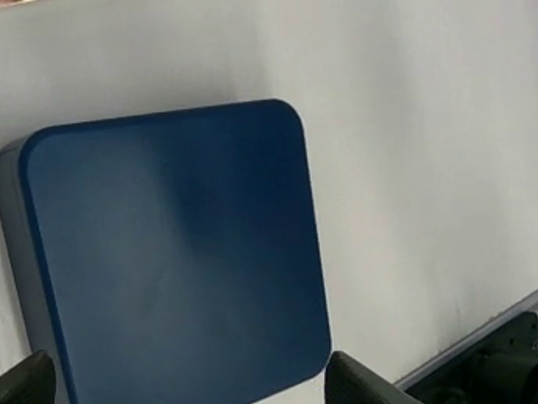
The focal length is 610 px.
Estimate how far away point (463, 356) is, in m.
0.578
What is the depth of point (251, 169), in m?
0.366
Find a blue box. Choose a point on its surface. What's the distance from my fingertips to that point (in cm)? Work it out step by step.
Where the fingertips would meet: at (189, 365), depth ~ 14.9 cm
Blue box: at (161, 231), depth ~ 33.8 cm
Ahead = object depth - fingertip depth = 33.8 - 14.9 = 18.9 cm
Right of the fingertips ~ -1.9 cm
Down from the fingertips ~ -5.0 cm
Straight-line distance = sqrt(ahead**2 + right**2 + down**2) = sqrt(18.9**2 + (-1.9)**2 + (-5.0)**2) = 19.6 cm
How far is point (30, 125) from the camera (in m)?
0.361
